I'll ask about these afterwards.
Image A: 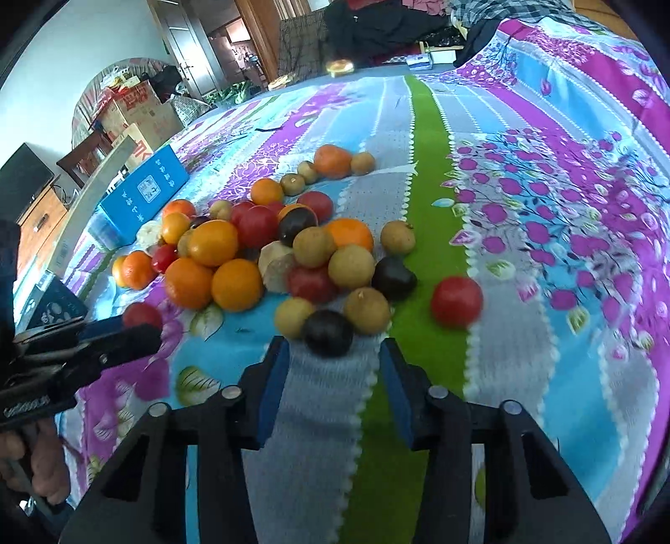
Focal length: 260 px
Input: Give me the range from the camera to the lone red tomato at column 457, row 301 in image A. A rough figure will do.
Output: 0.11 m
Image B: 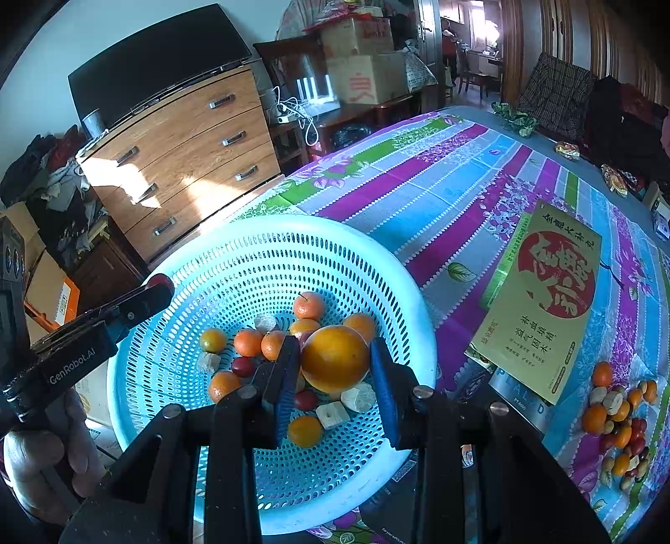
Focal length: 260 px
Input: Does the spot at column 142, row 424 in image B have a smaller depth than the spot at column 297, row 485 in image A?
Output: no
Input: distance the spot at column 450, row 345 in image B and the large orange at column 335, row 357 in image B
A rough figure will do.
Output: 0.25 m
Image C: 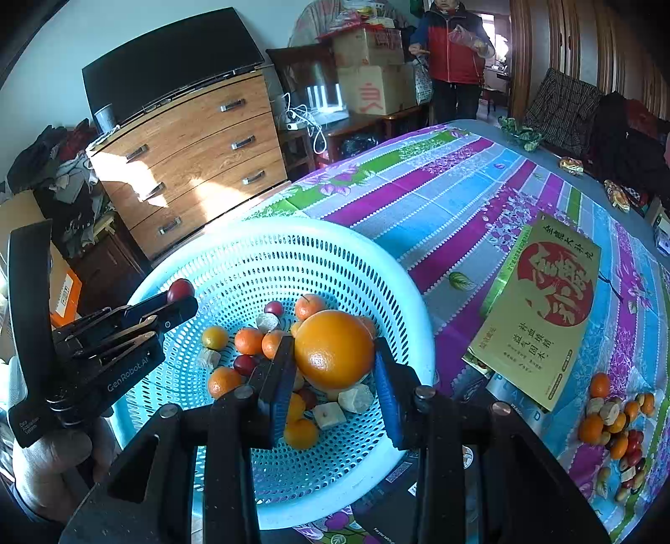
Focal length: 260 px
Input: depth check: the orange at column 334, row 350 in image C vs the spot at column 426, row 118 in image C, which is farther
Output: the spot at column 426, row 118 in image C
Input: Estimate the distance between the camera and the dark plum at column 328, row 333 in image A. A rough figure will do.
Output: 0.12 m
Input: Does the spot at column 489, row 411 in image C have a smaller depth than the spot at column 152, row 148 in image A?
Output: yes
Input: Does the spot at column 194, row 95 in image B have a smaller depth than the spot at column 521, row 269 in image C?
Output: no
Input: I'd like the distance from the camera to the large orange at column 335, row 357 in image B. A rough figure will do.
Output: 0.11 m
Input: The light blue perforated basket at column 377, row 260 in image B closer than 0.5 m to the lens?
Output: yes
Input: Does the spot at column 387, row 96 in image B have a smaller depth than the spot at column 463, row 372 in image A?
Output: no
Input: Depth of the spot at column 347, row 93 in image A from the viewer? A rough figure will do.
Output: 0.51 m
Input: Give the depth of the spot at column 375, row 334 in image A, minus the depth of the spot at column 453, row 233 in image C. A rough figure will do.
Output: -0.31 m
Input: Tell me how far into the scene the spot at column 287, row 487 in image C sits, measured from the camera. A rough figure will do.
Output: 0.19 m
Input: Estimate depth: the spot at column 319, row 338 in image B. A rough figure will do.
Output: 0.12 m
